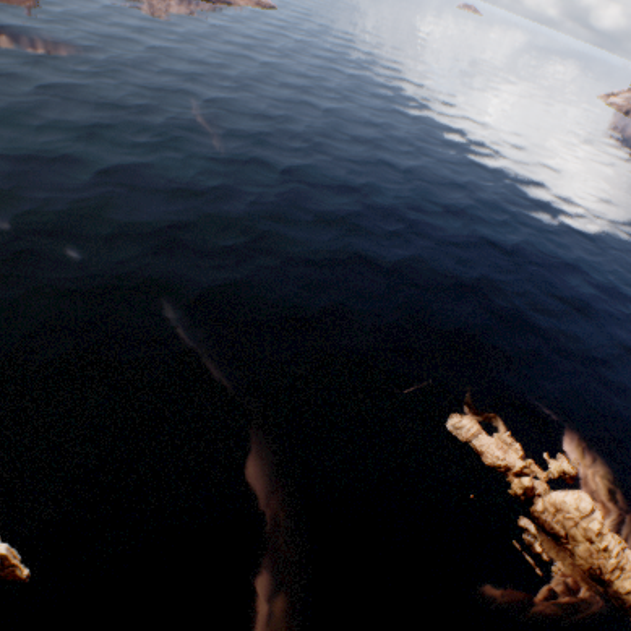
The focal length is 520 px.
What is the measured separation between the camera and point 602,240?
73.3m

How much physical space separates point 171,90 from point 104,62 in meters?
9.84

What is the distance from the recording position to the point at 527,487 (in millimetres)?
30984

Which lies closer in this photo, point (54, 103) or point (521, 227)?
point (54, 103)

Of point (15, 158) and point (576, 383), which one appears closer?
point (576, 383)

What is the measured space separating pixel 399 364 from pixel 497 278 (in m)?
21.9

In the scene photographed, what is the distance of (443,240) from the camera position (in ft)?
193

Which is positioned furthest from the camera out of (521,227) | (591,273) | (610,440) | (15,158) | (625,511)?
(521,227)

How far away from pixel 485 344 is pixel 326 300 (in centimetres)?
1432

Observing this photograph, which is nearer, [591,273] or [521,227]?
[591,273]

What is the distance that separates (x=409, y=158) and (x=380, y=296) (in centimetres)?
3938

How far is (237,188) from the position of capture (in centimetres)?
5502

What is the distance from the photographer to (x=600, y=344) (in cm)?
4980

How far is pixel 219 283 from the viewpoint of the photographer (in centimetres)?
4123

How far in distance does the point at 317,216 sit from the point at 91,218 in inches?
853

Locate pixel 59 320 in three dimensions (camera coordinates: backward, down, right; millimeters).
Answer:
(-33574, 443, -16139)

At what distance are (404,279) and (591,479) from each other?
77.1 feet

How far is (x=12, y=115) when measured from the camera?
54.2m

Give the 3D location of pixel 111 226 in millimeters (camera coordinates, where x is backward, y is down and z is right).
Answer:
(-43533, -7029, -16433)

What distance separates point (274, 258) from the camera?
46315 millimetres

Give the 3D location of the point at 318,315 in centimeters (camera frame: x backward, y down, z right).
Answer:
(-4128, 14, 36)

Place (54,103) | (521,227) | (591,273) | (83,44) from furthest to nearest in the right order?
(83,44)
(521,227)
(591,273)
(54,103)

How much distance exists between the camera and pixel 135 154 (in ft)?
180
